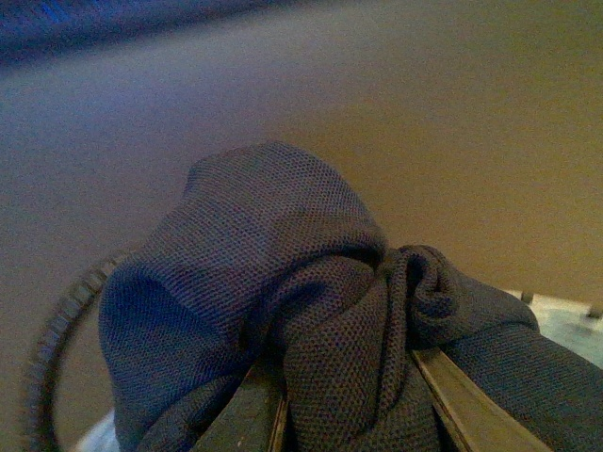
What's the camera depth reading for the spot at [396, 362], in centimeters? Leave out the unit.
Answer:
7.2
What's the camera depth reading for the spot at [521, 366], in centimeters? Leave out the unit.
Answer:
8.7
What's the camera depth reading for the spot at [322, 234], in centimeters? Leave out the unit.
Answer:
8.1
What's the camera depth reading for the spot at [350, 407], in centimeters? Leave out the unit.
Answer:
6.4
